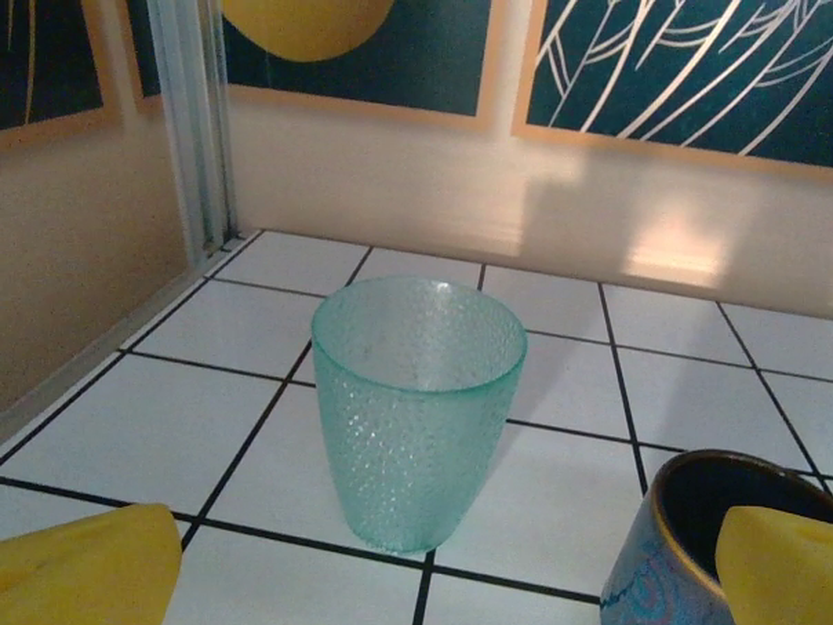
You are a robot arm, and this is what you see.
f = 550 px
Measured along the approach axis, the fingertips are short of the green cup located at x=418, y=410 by 0.071 m.
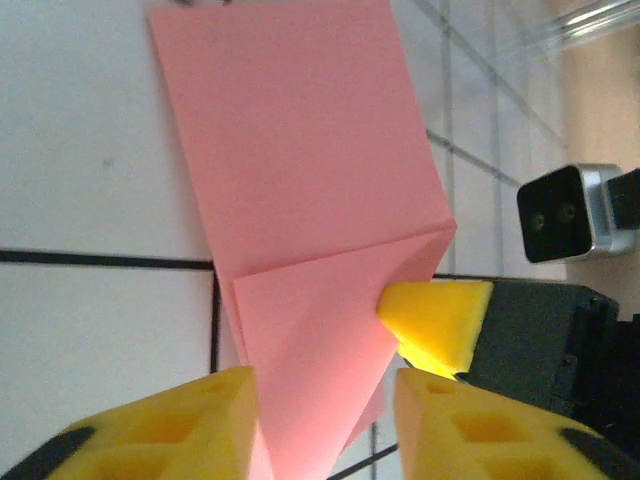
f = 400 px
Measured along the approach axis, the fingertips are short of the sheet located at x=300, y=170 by 0.090 m.
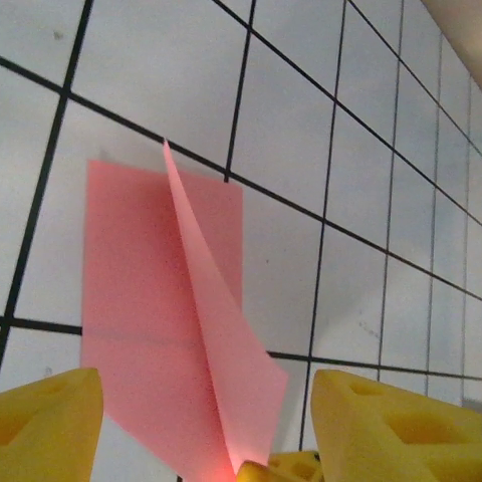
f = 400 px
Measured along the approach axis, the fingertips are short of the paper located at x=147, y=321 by 0.088 m.
